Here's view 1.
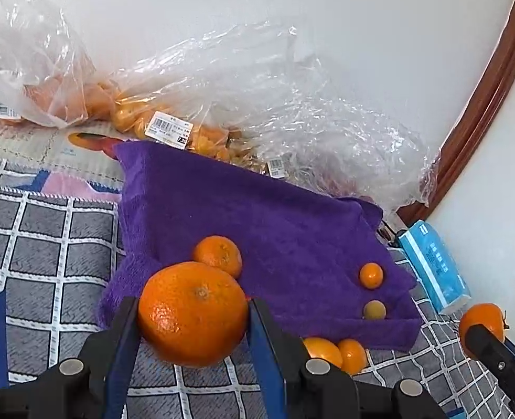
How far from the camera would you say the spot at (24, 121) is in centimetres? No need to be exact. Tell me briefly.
Measured from the camera, the spot at (24, 121) is 30cm away.

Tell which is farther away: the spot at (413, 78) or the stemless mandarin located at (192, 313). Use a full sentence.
Between the spot at (413, 78) and the stemless mandarin located at (192, 313), the one lying at greater depth is the spot at (413, 78).

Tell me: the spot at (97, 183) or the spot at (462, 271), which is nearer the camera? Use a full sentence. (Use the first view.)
For the spot at (97, 183) versus the spot at (462, 271), closer to the camera is the spot at (97, 183).

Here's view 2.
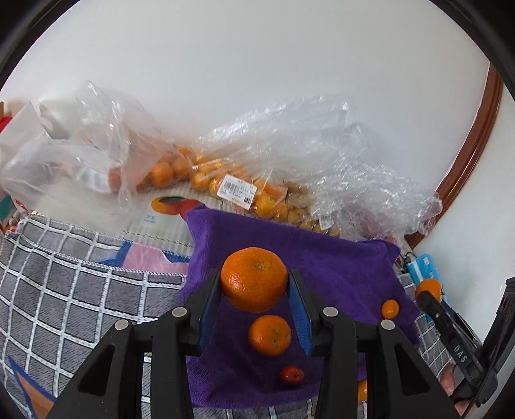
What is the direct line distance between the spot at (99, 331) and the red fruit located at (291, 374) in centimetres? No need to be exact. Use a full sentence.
The red fruit located at (291, 374) lies at a distance from the spot at (99, 331) of about 18cm.

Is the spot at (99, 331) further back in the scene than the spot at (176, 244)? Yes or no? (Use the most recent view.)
No

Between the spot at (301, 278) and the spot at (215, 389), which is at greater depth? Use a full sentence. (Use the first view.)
Of the pair the spot at (301, 278) and the spot at (215, 389), the one farther out is the spot at (301, 278).

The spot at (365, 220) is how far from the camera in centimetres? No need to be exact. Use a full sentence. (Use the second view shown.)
The picture puts the spot at (365, 220) at a depth of 32cm.

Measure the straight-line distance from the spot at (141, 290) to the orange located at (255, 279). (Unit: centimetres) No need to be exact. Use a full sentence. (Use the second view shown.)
The Euclidean distance from the spot at (141, 290) to the orange located at (255, 279) measures 14cm.

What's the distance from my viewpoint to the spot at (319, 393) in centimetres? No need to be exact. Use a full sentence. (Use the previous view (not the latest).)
From the look of it, the spot at (319, 393) is 7cm from the camera.

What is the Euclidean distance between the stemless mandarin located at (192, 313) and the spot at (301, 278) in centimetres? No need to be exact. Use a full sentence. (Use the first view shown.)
The direct distance between the stemless mandarin located at (192, 313) and the spot at (301, 278) works out to 25cm.

